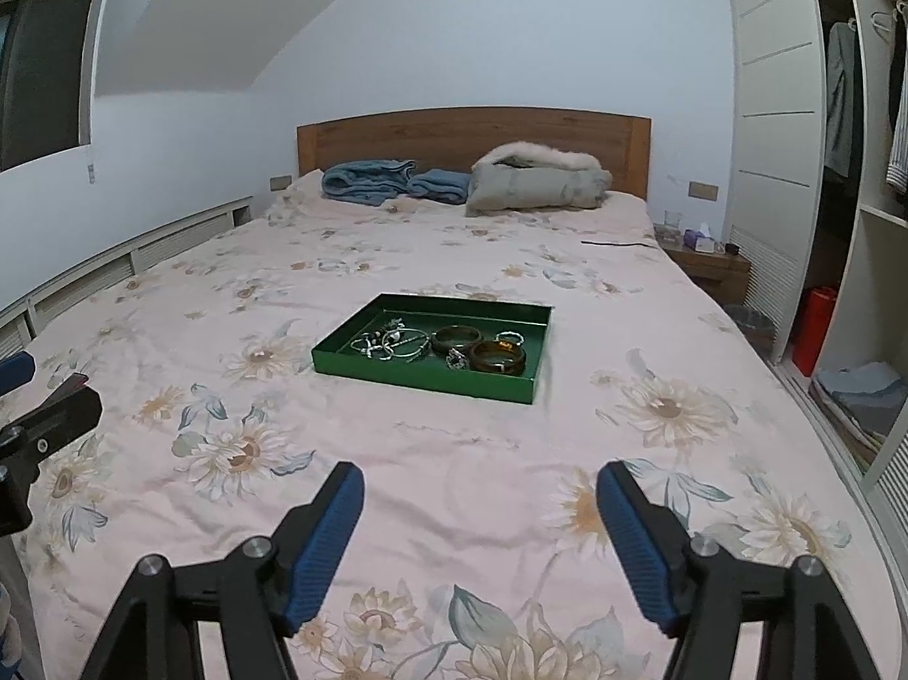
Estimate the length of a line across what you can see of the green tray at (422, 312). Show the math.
Real size: about 30.2 cm
Edge pixels: (335, 330), (541, 355)
Size in pixels = sqrt((541 - 335)^2 + (355 - 330)^2) = 208 px
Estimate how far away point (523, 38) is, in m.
1.459
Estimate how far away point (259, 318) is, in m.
0.662
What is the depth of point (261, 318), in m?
0.662
